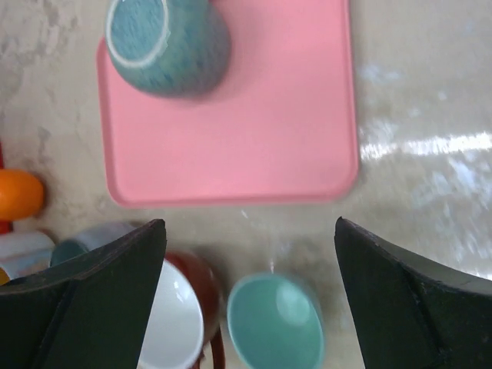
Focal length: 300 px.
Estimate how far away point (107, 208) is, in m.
0.407
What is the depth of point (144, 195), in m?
0.375
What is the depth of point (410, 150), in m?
0.252
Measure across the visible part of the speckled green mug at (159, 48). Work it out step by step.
Actual span ≈ 11.1 cm
Opposite edges: (108, 48), (229, 48)
Apparent span = 229 − 108 = 121 px
